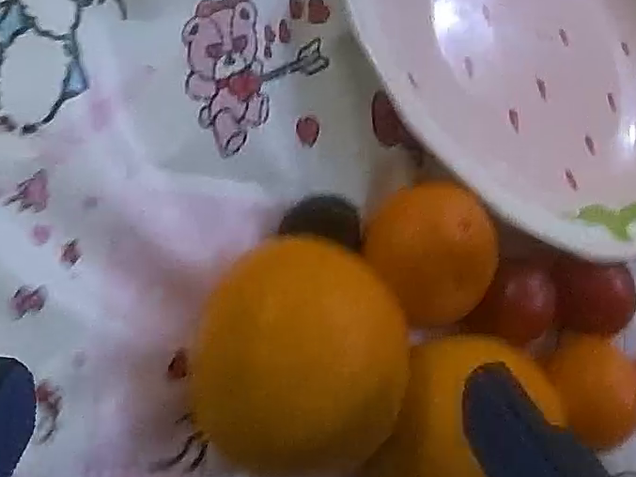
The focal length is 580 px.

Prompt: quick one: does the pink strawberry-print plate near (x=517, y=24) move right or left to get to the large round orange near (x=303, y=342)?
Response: left

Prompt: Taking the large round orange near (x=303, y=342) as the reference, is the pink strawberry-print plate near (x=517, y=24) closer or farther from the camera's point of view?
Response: farther

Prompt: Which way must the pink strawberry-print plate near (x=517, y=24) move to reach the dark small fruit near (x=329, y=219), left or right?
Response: left

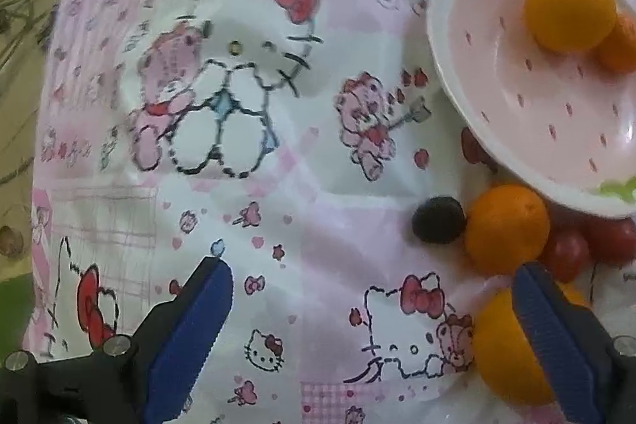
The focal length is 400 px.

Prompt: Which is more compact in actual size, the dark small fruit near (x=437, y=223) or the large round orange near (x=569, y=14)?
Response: dark small fruit

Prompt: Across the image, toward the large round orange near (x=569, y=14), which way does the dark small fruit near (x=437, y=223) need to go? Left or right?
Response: right

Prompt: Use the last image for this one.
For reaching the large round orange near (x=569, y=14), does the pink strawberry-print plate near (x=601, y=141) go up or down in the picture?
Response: up

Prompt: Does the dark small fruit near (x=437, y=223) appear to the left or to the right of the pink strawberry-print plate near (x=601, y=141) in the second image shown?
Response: left

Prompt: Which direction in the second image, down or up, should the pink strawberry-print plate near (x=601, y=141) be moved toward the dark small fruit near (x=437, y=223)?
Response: down

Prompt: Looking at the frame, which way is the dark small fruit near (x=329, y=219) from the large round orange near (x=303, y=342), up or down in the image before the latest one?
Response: up

